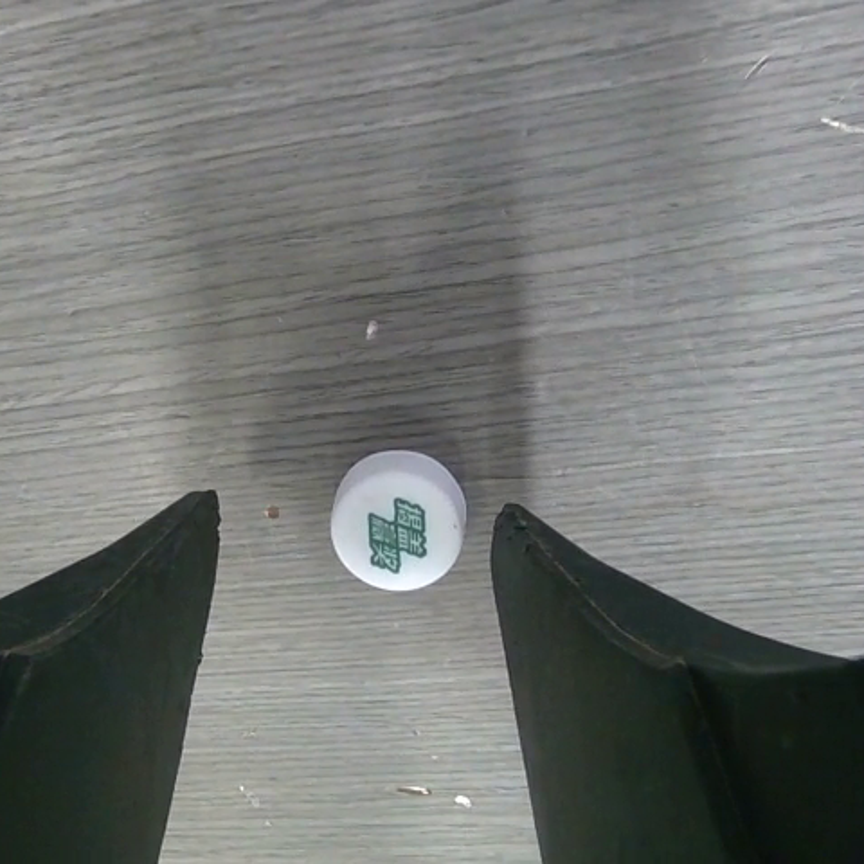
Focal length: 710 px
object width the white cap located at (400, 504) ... 0.029 m
